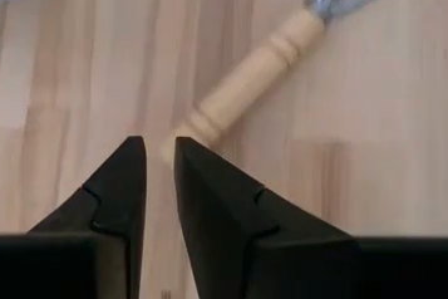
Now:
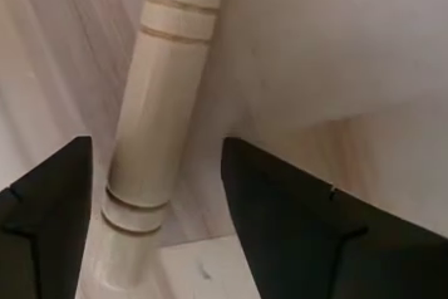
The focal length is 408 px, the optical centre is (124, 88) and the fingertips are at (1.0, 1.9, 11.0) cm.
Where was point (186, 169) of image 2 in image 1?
[240, 126]
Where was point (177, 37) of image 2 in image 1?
[280, 53]
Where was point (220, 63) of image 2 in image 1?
[287, 82]
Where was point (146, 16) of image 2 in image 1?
[272, 37]
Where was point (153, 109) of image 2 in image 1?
[246, 81]
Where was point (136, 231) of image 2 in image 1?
[201, 131]
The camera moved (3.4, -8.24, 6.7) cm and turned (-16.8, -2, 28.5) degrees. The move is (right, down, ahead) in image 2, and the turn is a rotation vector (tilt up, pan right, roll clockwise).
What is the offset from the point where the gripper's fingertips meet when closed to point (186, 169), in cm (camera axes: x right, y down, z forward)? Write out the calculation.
In image 1: (240, 126)
Lens distortion: small
Corrected for the turn = (240, 126) rotated by (16.8, 2, -28.5) degrees = (234, -57)
Parallax in y = -57 - 169 = -226 px
Pixels from centre = -57 - 88 = -145 px
Depth = (focal length * move down - pixels from centre * move ahead) / parallax = (408 * (-8.24) - (-145) * 6.7) / (-226) = (-3361.92 - (-971.5)) / (-226) = -2390.42 / (-226) = 10.6 cm
Right of the camera = (x - centre x) * depth / focal length = (186 - 124) * 10.6 / 408 = 1.6 cm
Down from the camera = (y - centre y) * depth / focal length = (169 - 88) * 10.6 / 408 = 2.1 cm
From the fingertips = (right, down, depth) - fingertips = (1.6, 2.1, 10.6) - (1.0, 1.9, 11.0) = (0.6, 0.2, -0.4) cm
Between the fingers? yes
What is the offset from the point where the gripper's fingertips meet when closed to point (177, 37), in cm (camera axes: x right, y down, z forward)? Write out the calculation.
In image 1: (280, 53)
Lens distortion: small
Corrected for the turn = (280, 53) rotated by (16.8, 2, -28.5) degrees = (241, -156)
Parallax in y = -156 - 37 = -193 px
Pixels from centre = -156 - 88 = -244 px
Depth = (focal length * move down - pixels from centre * move ahead) / parallax = (408 * (-8.24) - (-244) * 6.7) / (-193) = (-3361.92 - (-1634.8)) / (-193) = -1727.12 / (-193) = 8.9 cm
Right of the camera = (x - centre x) * depth / focal length = (177 - 124) * 8.9 / 408 = 1.2 cm
Down from the camera = (y - centre y) * depth / focal length = (37 - 88) * 8.9 / 408 = -1.1 cm
From the fingertips = (right, down, depth) - fingertips = (1.2, -1.1, 8.9) - (1.0, 1.9, 11.0) = (0.2, -3.0, -2.1) cm
Between the fingers? no
